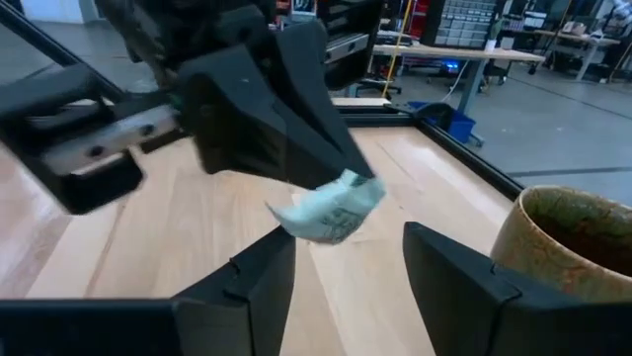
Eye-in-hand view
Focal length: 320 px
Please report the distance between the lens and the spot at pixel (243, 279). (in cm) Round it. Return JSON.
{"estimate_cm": 7}
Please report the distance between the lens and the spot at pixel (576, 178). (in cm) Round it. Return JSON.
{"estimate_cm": 220}
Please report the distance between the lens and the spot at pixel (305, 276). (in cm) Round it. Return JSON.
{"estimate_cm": 29}
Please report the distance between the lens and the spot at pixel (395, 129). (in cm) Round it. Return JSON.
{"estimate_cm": 64}
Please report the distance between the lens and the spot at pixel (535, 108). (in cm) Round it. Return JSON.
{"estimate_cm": 357}
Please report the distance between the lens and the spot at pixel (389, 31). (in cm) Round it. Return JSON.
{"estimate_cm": 220}
